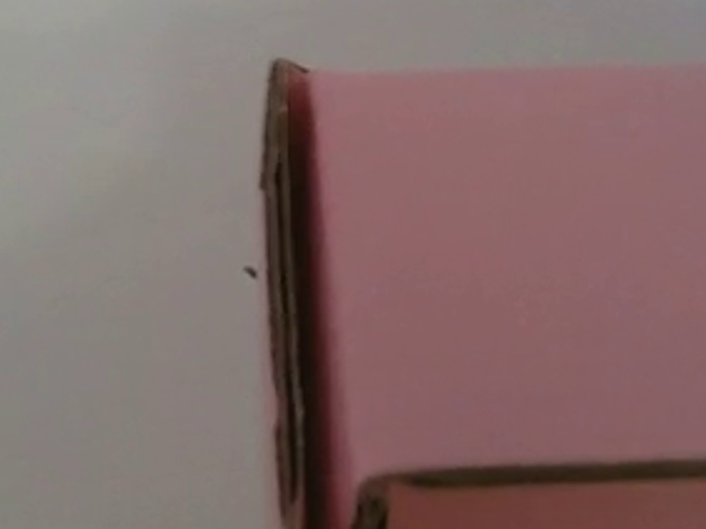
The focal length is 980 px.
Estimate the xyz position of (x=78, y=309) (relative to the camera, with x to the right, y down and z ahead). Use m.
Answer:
(-0.046, 0.008, 0.161)

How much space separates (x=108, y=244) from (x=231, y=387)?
3.3cm

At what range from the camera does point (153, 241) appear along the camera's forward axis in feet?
0.55

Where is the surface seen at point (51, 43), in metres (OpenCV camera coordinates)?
(-0.056, -0.040, 0.179)

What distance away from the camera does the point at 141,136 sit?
174mm

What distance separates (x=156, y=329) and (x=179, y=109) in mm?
41

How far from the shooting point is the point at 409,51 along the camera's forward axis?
0.18 m

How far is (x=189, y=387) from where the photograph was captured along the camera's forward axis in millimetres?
157

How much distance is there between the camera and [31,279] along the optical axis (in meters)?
0.16

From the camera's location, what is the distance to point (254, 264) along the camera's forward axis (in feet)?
0.54

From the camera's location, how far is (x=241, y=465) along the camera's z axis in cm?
15.3

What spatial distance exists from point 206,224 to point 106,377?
3.1 centimetres

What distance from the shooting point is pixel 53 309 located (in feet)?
0.53

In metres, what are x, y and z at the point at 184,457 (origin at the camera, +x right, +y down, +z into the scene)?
(-0.027, 0.030, 0.153)

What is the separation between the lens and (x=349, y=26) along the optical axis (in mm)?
185
